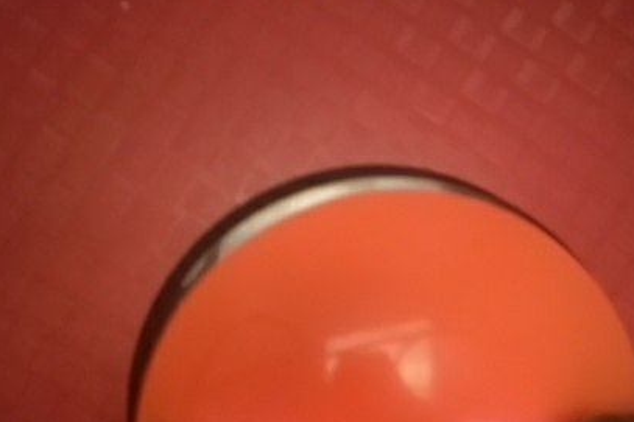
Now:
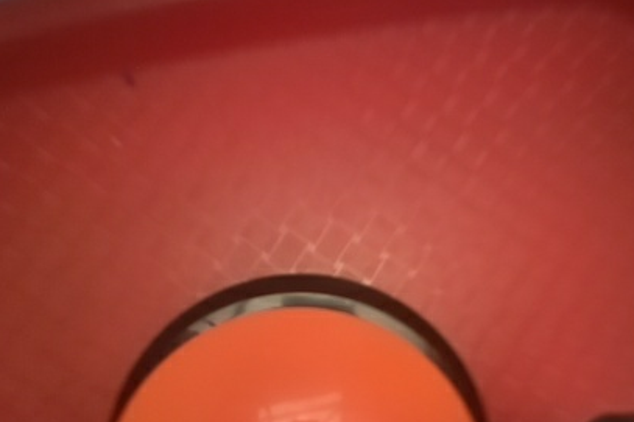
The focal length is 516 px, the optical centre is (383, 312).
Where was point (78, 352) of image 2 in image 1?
[87, 275]
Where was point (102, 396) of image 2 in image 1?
[120, 330]
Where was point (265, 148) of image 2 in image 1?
[316, 13]
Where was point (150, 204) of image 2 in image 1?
[171, 84]
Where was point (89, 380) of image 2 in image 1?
[103, 310]
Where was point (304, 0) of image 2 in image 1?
out of view
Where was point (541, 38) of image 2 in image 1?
out of view
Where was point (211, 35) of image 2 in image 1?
out of view
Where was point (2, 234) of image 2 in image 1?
out of view
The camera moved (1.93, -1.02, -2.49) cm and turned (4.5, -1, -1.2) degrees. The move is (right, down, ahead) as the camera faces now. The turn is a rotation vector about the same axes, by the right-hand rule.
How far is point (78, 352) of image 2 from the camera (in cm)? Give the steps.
Match in image 1: (87, 275)
Lens distortion: too large to triangulate
Estimated depth ≈ 12.0 cm
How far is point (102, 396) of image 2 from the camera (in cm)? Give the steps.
Match in image 1: (120, 330)
Lens distortion: too large to triangulate
Estimated depth ≈ 12.0 cm
